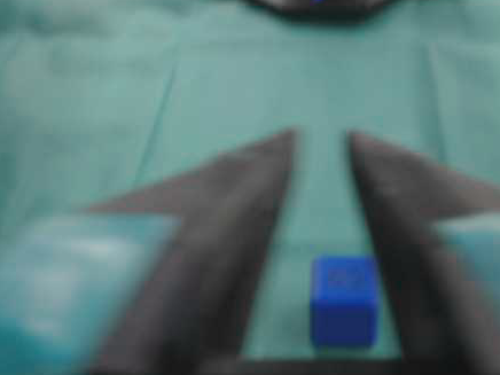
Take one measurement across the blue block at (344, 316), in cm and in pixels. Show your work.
Actual size ≈ 5.6 cm
Opposite edges: (344, 256), (344, 350)
Size in pixels = 350 - 256 = 94 px
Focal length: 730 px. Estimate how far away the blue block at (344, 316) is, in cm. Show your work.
Depth = focal length · actual size / size in pixels = 730 · 5.6 / 94 = 43.5 cm
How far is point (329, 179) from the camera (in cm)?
55.5
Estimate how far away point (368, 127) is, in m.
0.60
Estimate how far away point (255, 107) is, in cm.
62.7
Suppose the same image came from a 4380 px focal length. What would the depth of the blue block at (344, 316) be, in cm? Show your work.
Depth = focal length · actual size / size in pixels = 4380 · 5.6 / 94 = 260.9 cm
